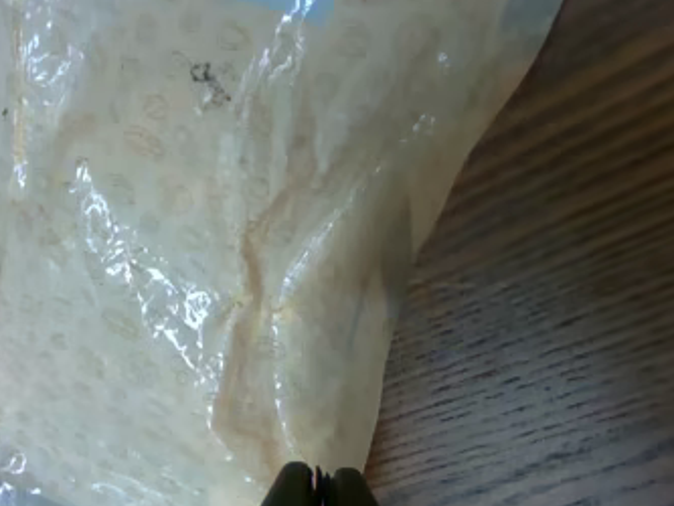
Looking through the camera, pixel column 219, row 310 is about 13.4 cm away.
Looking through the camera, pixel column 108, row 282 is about 13.4 cm away.
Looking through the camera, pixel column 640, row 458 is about 15.2 cm away.
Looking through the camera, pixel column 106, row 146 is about 12.5 cm away.
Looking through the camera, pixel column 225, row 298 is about 13.3 cm away.
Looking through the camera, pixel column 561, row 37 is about 12.7 cm away.
